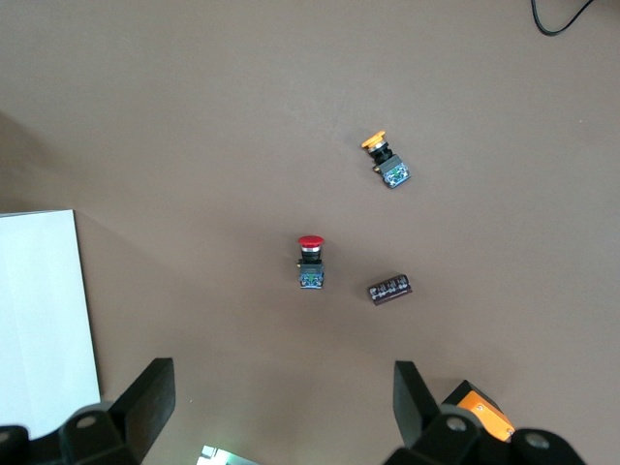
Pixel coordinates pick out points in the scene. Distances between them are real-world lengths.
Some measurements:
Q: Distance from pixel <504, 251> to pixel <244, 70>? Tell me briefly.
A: Pixel <244, 70> and pixel <504, 251> are 48.1 centimetres apart.
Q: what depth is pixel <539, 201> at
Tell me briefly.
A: The depth of pixel <539, 201> is 56.0 centimetres.
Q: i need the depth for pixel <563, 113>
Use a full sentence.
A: In this image, the depth of pixel <563, 113> is roughly 53.8 centimetres.
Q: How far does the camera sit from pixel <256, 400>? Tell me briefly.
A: Pixel <256, 400> appears at a camera distance of 64.6 centimetres.
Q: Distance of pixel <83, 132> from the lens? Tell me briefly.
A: Along the camera's viewing axis, pixel <83, 132> is 58.9 centimetres out.
